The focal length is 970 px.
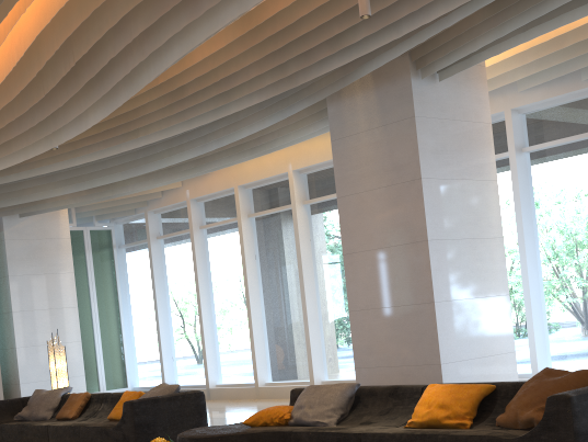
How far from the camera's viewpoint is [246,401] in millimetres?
15423

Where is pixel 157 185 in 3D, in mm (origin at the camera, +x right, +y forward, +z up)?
(-2126, 15336, 531)

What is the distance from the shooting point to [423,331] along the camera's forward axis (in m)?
9.78

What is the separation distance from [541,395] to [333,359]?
8.31 metres

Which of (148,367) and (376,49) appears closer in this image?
(376,49)

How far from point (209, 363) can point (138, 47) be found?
9.06 m

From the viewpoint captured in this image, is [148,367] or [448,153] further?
[148,367]

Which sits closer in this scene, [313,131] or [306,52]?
[306,52]

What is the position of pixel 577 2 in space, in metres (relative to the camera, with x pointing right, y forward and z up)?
(2.39, 8.32, 1.83)

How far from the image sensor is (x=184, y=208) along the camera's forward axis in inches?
693

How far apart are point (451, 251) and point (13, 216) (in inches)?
384

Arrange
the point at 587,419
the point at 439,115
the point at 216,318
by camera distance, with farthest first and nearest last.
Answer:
the point at 216,318
the point at 439,115
the point at 587,419

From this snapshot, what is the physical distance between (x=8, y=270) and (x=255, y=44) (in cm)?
923

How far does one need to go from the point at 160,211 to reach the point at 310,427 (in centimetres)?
1062

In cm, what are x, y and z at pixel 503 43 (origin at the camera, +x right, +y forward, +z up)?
(195, 920, 165)

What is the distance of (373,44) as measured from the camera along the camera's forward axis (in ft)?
28.5

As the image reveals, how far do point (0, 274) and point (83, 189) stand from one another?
3.38 m

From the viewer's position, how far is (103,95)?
10.3m

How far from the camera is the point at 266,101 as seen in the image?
1126 cm

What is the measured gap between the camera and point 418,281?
982 centimetres

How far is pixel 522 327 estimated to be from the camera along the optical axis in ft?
39.5

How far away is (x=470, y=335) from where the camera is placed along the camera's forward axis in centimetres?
996

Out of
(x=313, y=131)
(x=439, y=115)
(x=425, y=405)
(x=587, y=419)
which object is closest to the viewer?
(x=587, y=419)
